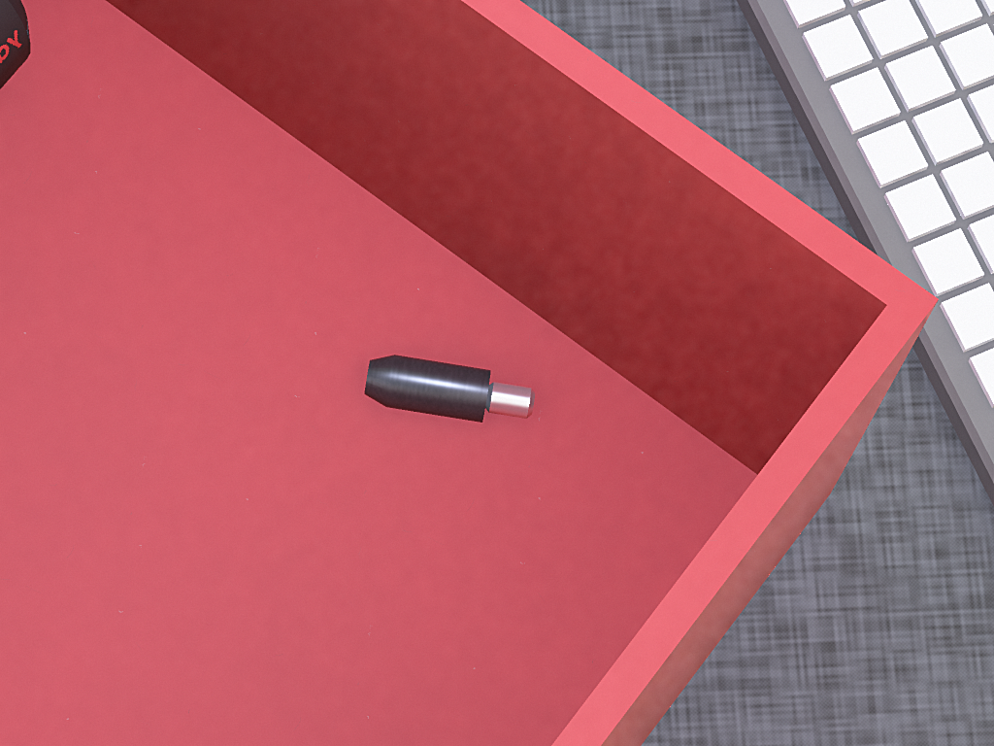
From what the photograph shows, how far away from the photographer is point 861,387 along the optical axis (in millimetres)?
911

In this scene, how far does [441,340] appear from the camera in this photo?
1.08 m

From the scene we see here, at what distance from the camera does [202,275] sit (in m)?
1.08

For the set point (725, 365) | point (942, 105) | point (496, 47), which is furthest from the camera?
point (942, 105)

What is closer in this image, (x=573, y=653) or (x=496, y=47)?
(x=496, y=47)

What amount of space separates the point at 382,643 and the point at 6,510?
0.382 feet

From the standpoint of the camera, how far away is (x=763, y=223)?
92.7 centimetres

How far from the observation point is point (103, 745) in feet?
3.40

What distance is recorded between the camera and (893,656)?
106.6cm

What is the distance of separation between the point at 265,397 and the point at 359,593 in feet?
0.22

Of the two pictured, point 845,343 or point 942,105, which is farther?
point 942,105

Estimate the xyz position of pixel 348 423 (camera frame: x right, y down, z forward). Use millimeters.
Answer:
(-44, 15, 1073)

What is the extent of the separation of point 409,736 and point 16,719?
0.11 m

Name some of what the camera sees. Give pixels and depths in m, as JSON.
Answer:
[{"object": "plug", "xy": [444, 389], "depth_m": 1.062}]

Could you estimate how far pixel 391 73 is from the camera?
100.8 centimetres

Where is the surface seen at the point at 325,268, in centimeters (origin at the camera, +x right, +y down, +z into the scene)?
(-5.1, -3.1, 108.8)

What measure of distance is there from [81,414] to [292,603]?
0.09 m

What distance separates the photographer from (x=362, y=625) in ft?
3.46
